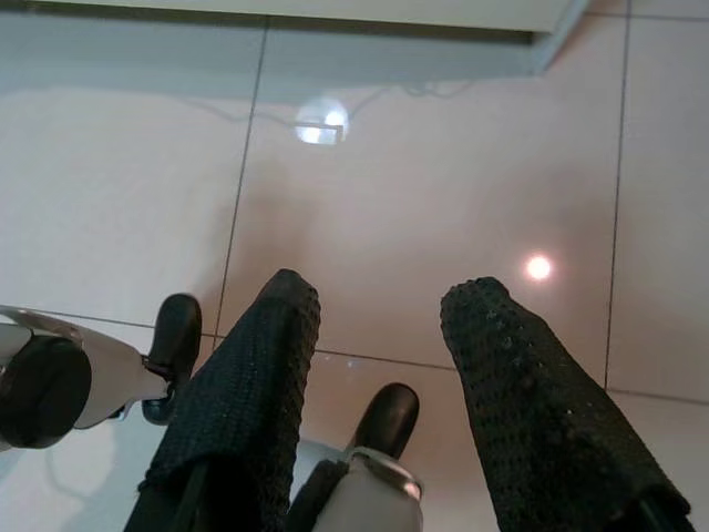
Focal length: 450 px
At what distance from the camera does point (160,280) appear?
[a] 71.5 cm
[b] 139.4 cm
=> a
Tell me how far into the scene point (409,108) sits, measured from the camera.
[a] 34.1 cm
[b] 70.6 cm
=> b
Point (482,441) further away than point (74,351)?
[a] Yes
[b] No
=> b
Estimate, in the real 3D scene, the distance from point (409,108) to point (482,441).
[a] 124.2 cm
[b] 69.0 cm
=> b
